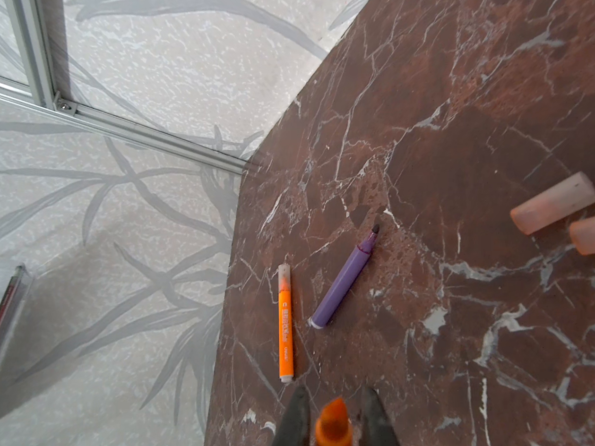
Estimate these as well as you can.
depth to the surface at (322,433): 7.2 cm
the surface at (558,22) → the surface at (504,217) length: 11.3 cm
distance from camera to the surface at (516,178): 17.8 cm
